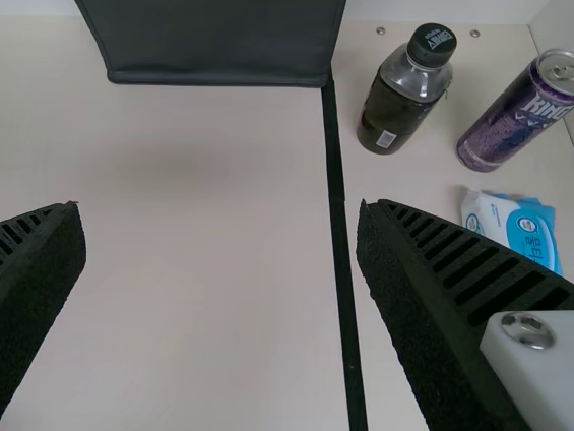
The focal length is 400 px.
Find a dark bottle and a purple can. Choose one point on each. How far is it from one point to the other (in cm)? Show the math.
Dark bottle: pixel (403, 97), depth ≈ 40.1 cm
Purple can: pixel (514, 117), depth ≈ 40.4 cm
Difference across the image ≈ 11.7 cm
Depth difference = 40.4 - 40.1 = 0.3 cm
Straight-line distance = √(difference across the image² + depth difference²) = √(11.7² + 0.3²) = 11.7 cm
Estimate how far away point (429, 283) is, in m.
0.08
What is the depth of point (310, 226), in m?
0.46
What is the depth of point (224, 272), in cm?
43.8
